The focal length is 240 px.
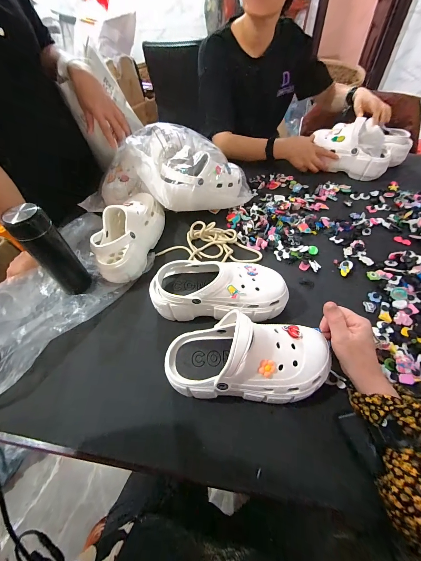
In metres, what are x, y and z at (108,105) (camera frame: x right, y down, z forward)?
(-0.249, -0.426, 0.580)

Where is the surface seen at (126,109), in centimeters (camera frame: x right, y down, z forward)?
(-28.8, -58.8, 82.1)

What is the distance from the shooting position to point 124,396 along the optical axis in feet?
1.331

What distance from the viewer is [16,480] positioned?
1.003 metres

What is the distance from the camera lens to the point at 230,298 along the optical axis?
0.409 m

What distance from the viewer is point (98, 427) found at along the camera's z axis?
0.375 meters

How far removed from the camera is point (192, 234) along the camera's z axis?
2.000 feet

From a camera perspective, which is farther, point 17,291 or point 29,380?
point 17,291

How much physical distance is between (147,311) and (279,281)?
0.873 feet

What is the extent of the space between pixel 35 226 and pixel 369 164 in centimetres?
86.1

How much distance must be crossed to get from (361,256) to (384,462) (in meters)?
0.403

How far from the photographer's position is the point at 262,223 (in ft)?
2.034

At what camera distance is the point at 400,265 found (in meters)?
0.527

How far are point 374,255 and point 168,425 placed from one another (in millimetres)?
568

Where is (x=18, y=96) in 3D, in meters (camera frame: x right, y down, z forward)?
(-0.390, -0.374, 0.484)

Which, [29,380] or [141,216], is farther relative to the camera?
[141,216]

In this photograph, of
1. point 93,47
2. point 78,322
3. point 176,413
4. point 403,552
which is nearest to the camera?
point 403,552

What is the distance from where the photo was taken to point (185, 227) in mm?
651

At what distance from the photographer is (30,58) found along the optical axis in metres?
0.509

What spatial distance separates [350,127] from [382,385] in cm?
75.4

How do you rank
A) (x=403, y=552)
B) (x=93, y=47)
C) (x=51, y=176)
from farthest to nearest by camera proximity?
(x=93, y=47)
(x=51, y=176)
(x=403, y=552)

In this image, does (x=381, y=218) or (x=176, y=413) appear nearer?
(x=176, y=413)

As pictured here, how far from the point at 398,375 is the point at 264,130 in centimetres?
105.2
